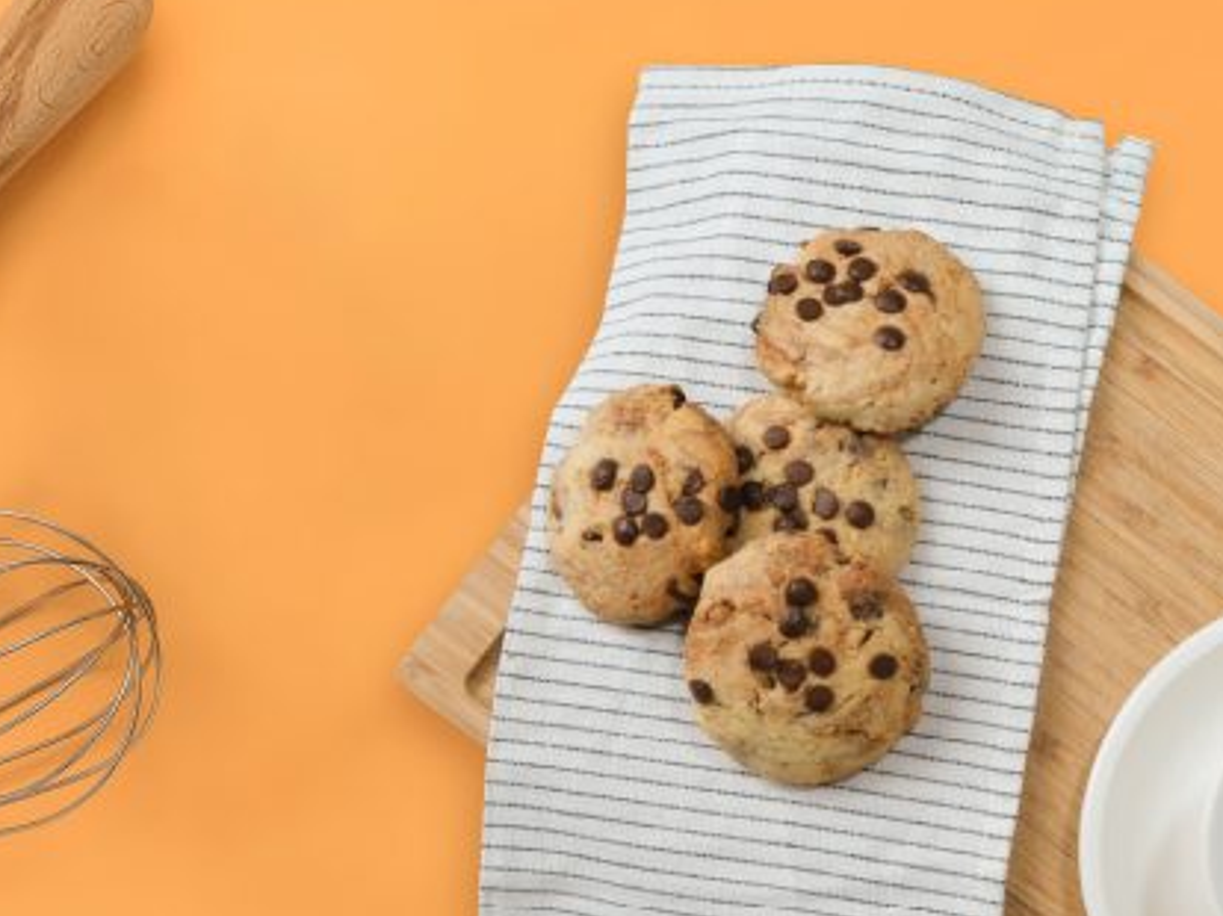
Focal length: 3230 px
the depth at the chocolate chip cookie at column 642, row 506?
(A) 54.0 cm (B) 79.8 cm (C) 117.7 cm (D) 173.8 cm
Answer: (B) 79.8 cm
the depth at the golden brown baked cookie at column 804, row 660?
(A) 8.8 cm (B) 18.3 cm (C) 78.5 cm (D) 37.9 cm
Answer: (C) 78.5 cm
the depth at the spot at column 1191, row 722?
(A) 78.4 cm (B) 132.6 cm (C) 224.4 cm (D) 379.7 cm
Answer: (A) 78.4 cm
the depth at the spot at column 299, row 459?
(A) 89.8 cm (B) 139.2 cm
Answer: (A) 89.8 cm
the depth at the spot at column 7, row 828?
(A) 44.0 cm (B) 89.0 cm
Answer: (B) 89.0 cm
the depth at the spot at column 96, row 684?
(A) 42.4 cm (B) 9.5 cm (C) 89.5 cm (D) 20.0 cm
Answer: (C) 89.5 cm
